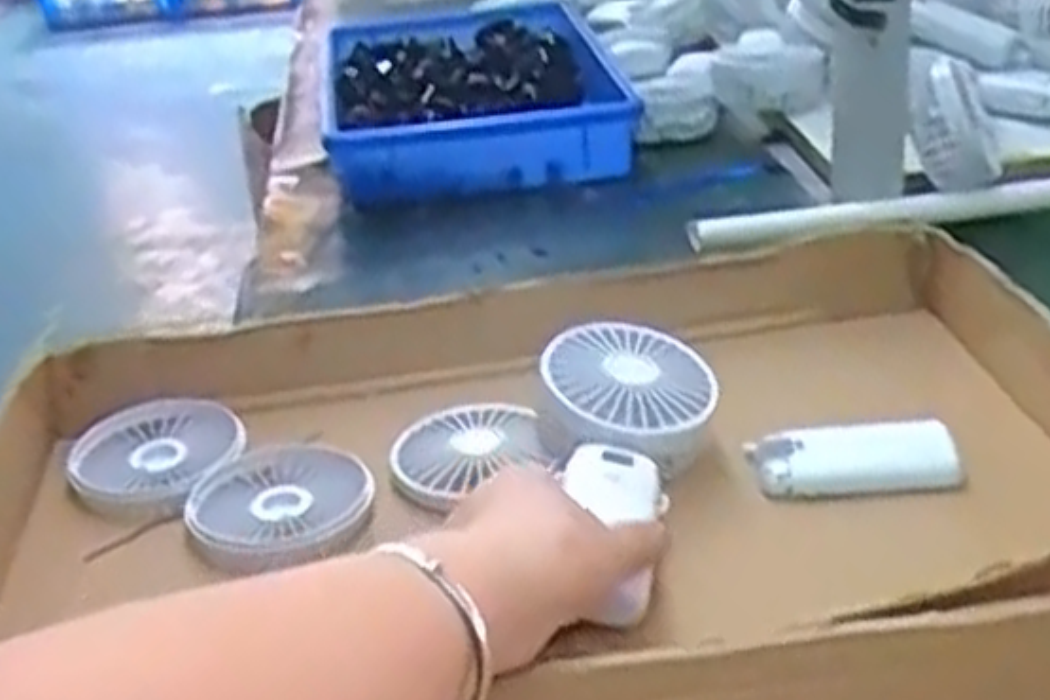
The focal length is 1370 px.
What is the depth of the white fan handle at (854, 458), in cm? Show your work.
Opposite edges: (752, 466), (959, 453)
Actual size ≈ 9.9 cm
Apparent size = √((959 - 752)² + (466 - 453)²) = 207 px
Depth = focal length × actual size / apparent size = 1370 × 9.9 / 207 = 65.5 cm
